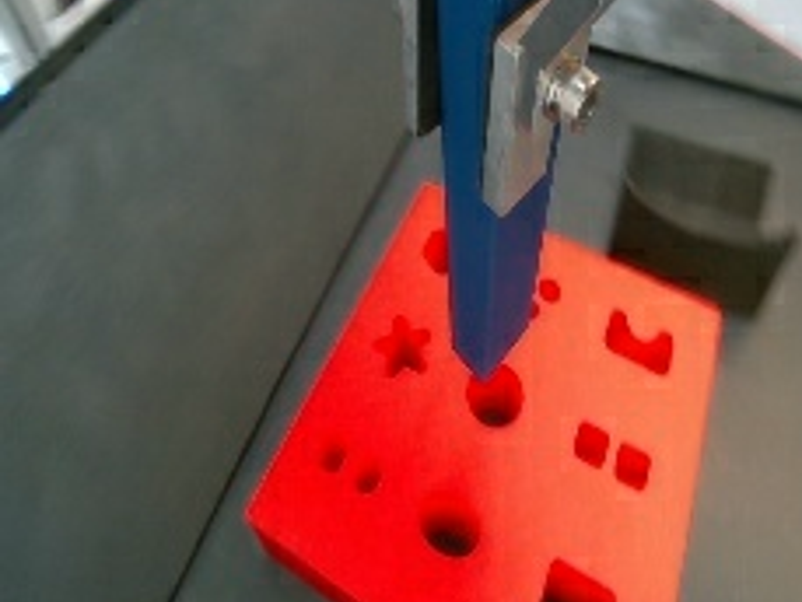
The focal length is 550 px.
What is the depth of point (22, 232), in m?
0.315
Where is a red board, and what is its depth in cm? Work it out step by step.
Location: (523, 530)
Edge pixels: (319, 378), (683, 542)
Span in the image = √((683 − 319)² + (542 − 378)²) = 399 px
Real span ≈ 22.8 cm
Depth = focal length × real span ÷ span in the image = 550 × 22.8 ÷ 399 = 31.4 cm
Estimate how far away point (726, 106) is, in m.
0.558
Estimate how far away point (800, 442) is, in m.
0.379
